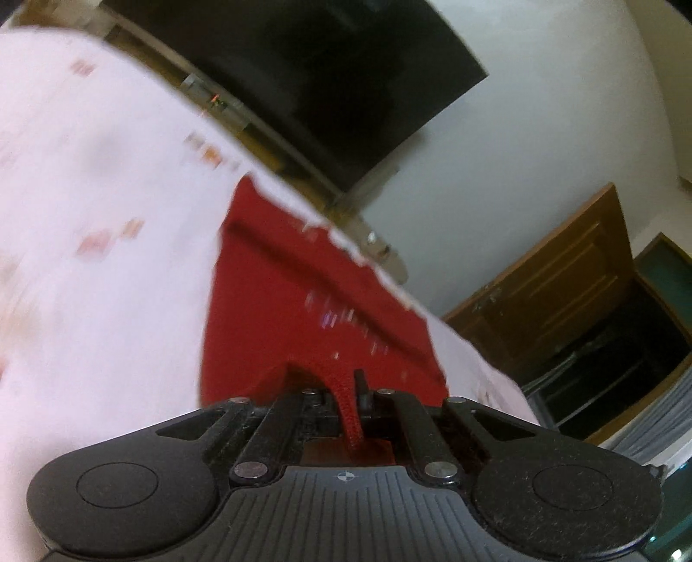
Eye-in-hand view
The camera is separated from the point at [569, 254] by 57 inches.
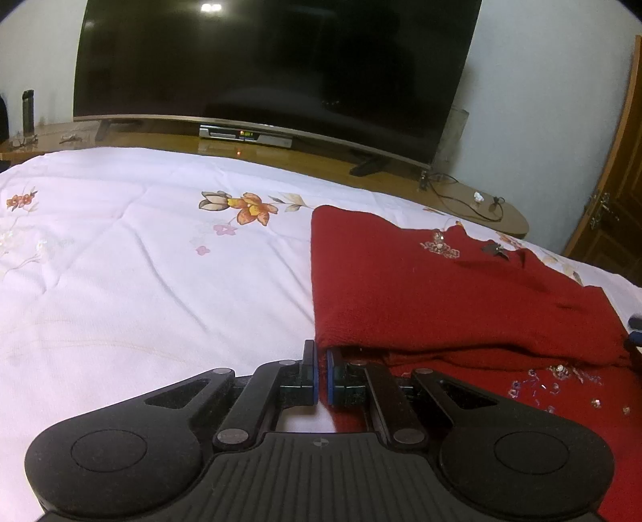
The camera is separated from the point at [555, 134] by 34 inches.
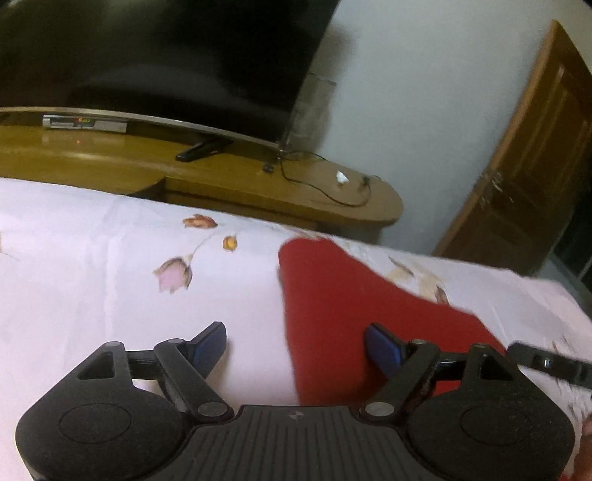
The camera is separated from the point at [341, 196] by 29 inches.
